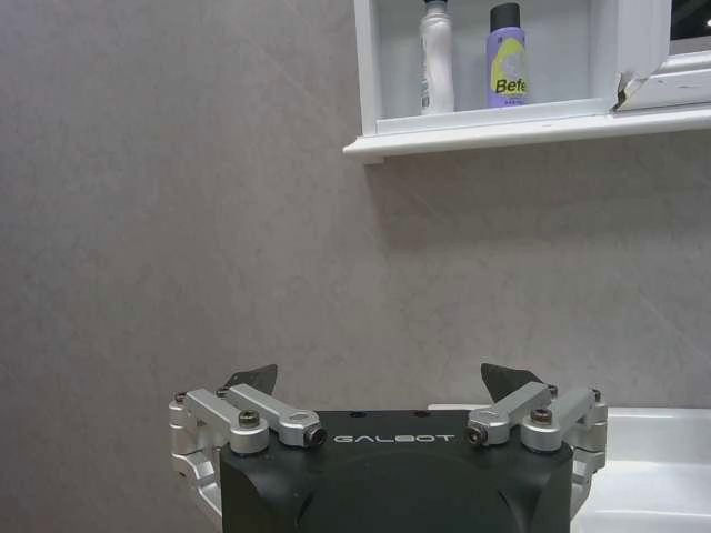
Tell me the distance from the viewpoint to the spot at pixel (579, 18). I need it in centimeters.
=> 55.2
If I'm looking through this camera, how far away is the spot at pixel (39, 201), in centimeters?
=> 75.8
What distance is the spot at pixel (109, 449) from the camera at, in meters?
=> 0.819
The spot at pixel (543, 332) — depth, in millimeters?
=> 631
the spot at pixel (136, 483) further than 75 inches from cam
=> Nope
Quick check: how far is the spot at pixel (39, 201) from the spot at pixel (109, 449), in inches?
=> 18.5
